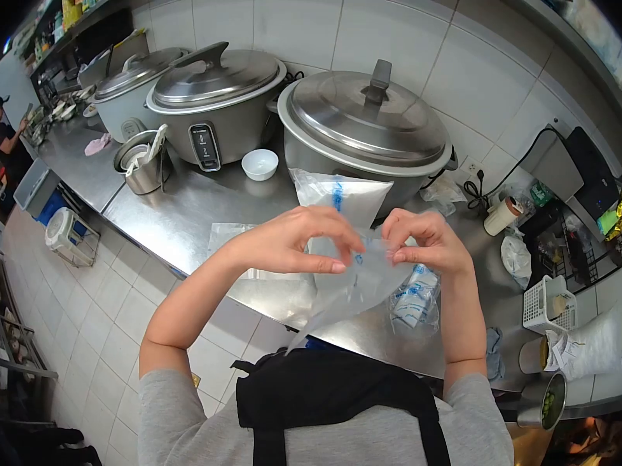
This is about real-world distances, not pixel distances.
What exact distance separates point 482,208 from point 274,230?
2.709 ft

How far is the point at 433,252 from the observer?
0.243 metres

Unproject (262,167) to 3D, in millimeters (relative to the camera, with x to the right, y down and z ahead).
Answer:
(-142, -194, 678)

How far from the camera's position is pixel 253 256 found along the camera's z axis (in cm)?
23.1

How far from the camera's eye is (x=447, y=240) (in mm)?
238

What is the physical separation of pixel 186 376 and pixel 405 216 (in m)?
0.332

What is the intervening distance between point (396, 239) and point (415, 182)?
0.373m

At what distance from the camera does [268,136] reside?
26.79 inches

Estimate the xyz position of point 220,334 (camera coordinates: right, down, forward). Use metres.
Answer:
(-0.514, 0.567, 1.196)

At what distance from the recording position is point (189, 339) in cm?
26.9

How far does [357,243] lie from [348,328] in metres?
0.330

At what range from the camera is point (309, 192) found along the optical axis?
0.330m

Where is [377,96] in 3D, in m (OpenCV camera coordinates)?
(0.150, -0.313, 0.466)

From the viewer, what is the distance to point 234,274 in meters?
0.249

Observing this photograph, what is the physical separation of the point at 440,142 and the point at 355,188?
1.017 ft

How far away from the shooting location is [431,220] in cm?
24.2

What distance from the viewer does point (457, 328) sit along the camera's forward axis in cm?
28.6
